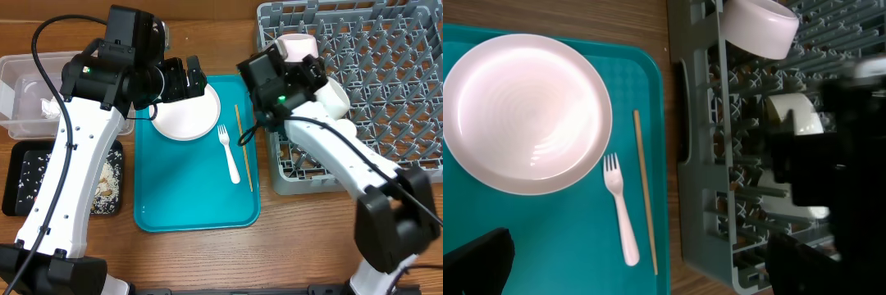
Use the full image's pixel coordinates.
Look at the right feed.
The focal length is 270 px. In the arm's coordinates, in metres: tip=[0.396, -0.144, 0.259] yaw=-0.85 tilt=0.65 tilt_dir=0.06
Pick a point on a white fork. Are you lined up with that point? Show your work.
White fork: at (621, 209)
Spot straight below the gripper: (552, 182)
Gap right in the picture ~ 0.090 m
Gap up in the picture ~ -0.038 m
Picture right, in the arm's axes = (cos(yaw), sin(yaw)) = (cos(-0.85), sin(-0.85)) = (0.660, -0.751)
Picture up, in the arm's axes = (-sin(yaw), cos(yaw)) = (0.751, 0.660)
Move = gap right * picture right + gap up * picture up = 0.090 * (0.660, -0.751) + (-0.038) * (0.751, 0.660) = (0.031, -0.093) m
Target = tip + move = (0.396, -0.144) + (0.031, -0.093) = (0.427, -0.237) m
Length of the move = sqrt(0.031**2 + (-0.093)**2) = 0.098 m
Lined up (within 0.02 m)? 0.098 >= 0.02, so no
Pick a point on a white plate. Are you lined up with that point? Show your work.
White plate: at (525, 113)
Spot straight below the gripper: (552, 182)
Gap right in the picture ~ -0.032 m
Gap up in the picture ~ 0.083 m
Picture right, in the arm's axes = (cos(yaw), sin(yaw)) = (cos(-0.85), sin(-0.85)) = (0.660, -0.751)
Picture up, in the arm's axes = (-sin(yaw), cos(yaw)) = (0.751, 0.660)
Move = gap right * picture right + gap up * picture up = -0.032 * (0.660, -0.751) + 0.083 * (0.751, 0.660) = (0.041, 0.079) m
Target = tip + move = (0.396, -0.144) + (0.041, 0.079) = (0.437, -0.065) m
Length of the move = sqrt(0.041**2 + 0.079**2) = 0.089 m
Lined up (within 0.02 m)? 0.089 >= 0.02, so no
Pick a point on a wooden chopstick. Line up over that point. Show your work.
Wooden chopstick: at (645, 193)
Spot straight below the gripper: (552, 182)
Gap right in the picture ~ 0.128 m
Gap up in the picture ~ -0.019 m
Picture right, in the arm's axes = (cos(yaw), sin(yaw)) = (cos(-0.85), sin(-0.85)) = (0.660, -0.751)
Picture up, in the arm's axes = (-sin(yaw), cos(yaw)) = (0.751, 0.660)
Move = gap right * picture right + gap up * picture up = 0.128 * (0.660, -0.751) + (-0.019) * (0.751, 0.660) = (0.070, -0.109) m
Target = tip + move = (0.396, -0.144) + (0.070, -0.109) = (0.466, -0.253) m
Length of the move = sqrt(0.070**2 + (-0.109)**2) = 0.130 m
Lined up before the move (within 0.02 m)? 0.130 >= 0.02, so no
